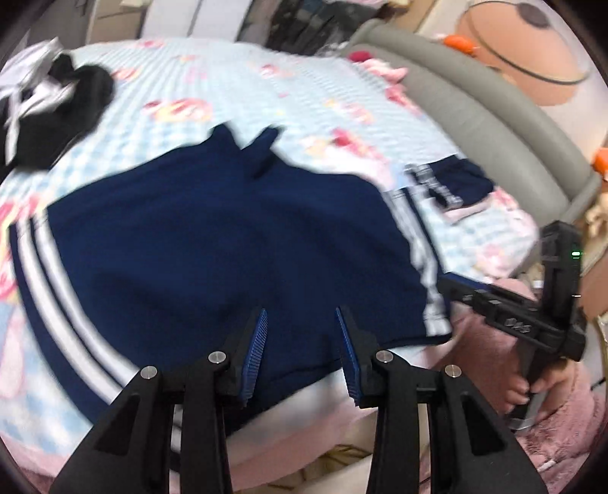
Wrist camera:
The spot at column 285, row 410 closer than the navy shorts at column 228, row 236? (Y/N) Y.
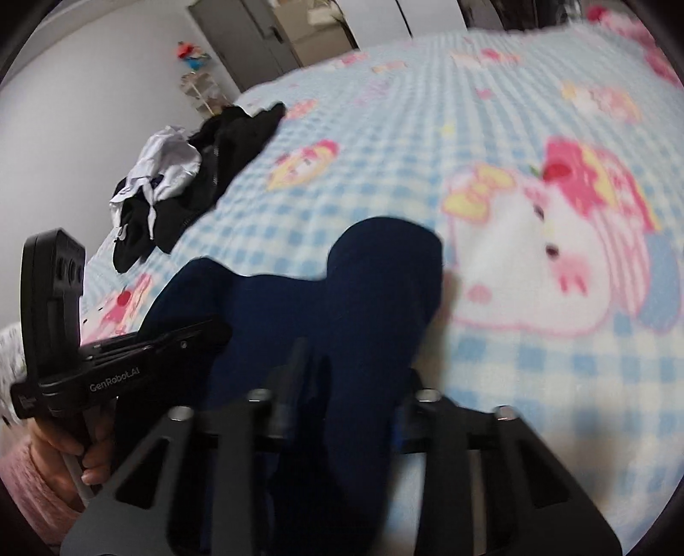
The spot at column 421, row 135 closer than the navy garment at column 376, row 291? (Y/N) N.
